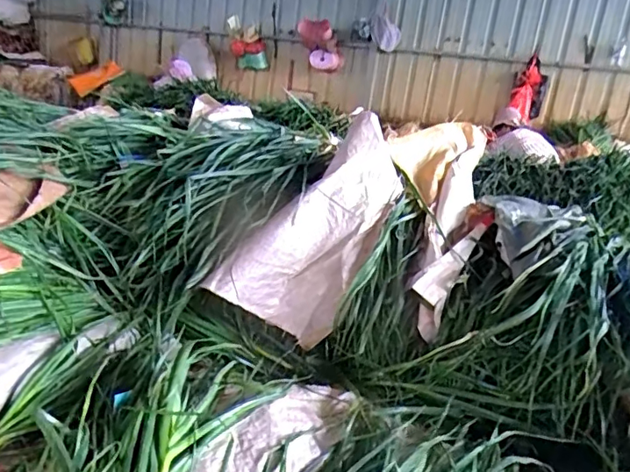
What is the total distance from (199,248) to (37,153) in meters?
0.373

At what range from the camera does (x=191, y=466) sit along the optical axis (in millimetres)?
607

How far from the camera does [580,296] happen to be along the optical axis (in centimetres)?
89.1

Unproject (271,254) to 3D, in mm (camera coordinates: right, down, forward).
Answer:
(-85, 37, 1032)

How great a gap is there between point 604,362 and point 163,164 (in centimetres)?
91.6

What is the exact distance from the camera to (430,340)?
0.985 meters

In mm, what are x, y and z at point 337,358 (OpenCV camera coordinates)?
(44, 239, 1025)

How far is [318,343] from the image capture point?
1.040m

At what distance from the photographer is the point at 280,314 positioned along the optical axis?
106.5cm

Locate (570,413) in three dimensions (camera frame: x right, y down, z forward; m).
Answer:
(0.406, 0.282, 0.833)

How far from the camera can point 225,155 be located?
1211mm

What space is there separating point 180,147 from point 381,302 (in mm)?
610

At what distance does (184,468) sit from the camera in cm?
59.8

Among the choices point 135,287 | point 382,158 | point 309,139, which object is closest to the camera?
point 135,287

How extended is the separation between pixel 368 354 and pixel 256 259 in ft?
0.928

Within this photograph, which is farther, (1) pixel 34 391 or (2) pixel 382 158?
(2) pixel 382 158

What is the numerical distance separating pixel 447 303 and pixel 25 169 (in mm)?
848

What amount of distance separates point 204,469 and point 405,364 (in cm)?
46.3

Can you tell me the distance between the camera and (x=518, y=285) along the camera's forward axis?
92.6cm

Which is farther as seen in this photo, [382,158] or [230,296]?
[382,158]

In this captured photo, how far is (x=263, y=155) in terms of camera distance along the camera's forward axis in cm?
120.9

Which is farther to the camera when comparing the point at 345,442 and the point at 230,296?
the point at 230,296

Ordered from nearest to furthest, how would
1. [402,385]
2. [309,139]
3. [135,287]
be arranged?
[402,385] < [135,287] < [309,139]
